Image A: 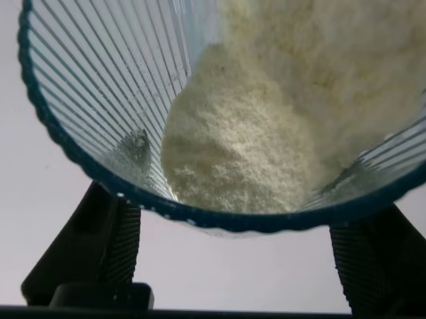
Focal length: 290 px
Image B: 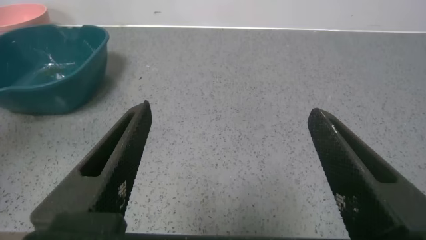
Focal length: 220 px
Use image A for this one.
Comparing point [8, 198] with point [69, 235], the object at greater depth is point [8, 198].
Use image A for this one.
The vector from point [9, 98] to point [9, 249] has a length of 24cm.
